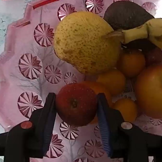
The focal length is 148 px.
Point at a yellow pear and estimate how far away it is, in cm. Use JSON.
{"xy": [87, 42], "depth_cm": 13.0}
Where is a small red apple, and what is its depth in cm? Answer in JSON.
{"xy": [76, 104], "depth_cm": 10.0}
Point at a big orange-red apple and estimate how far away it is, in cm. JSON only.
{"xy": [157, 92], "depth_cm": 12.7}
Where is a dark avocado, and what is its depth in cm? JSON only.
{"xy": [128, 15], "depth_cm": 15.3}
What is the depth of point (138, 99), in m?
0.15
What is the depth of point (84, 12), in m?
0.14
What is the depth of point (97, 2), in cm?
19.8
